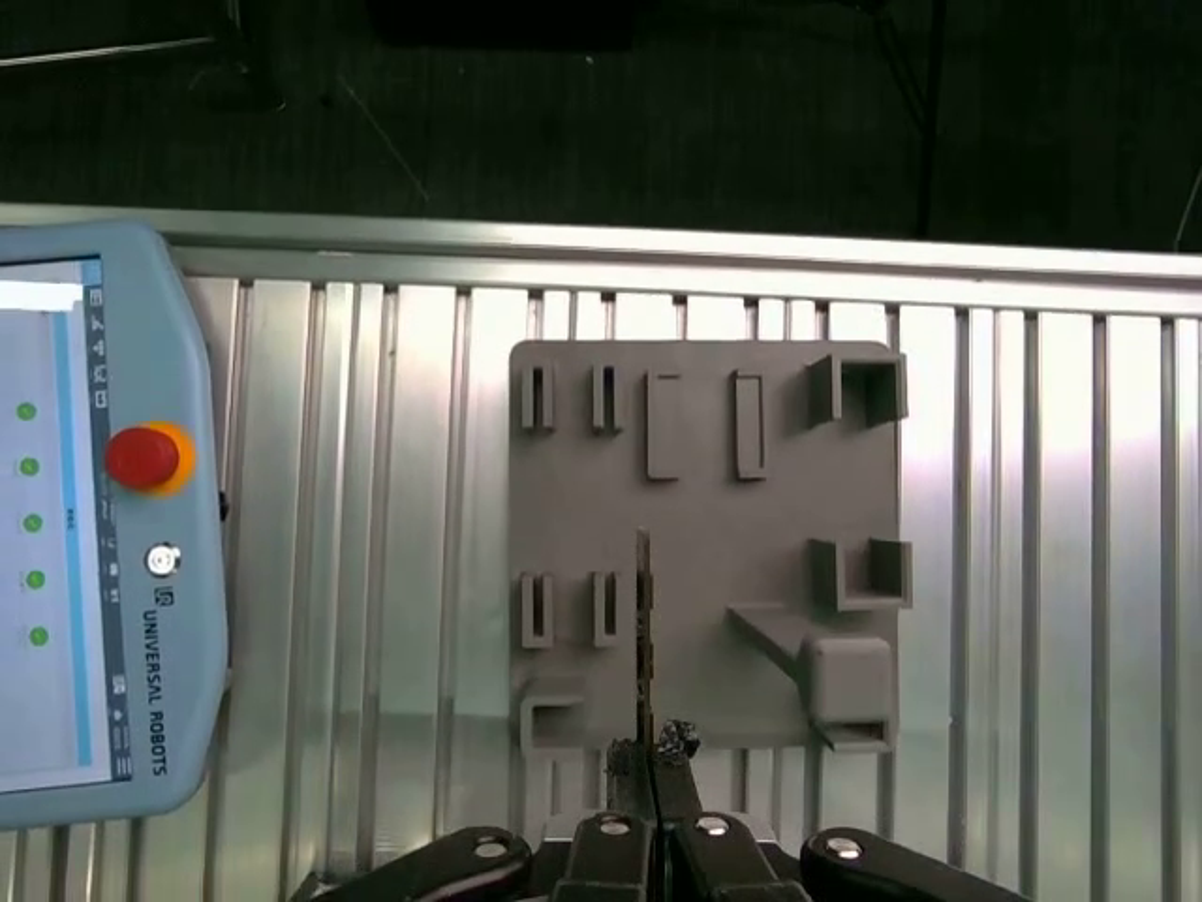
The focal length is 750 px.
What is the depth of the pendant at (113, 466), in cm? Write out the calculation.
Real size: about 29.1 cm
Edges: (113, 222), (113, 818)
Size in pixels = 818 - 222 = 596 px
Distance = focal length * real size / size in pixels = 750 * 29.1 / 596 = 36.6 cm
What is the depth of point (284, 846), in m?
0.387
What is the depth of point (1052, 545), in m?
0.406
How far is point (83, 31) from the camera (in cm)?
122.3
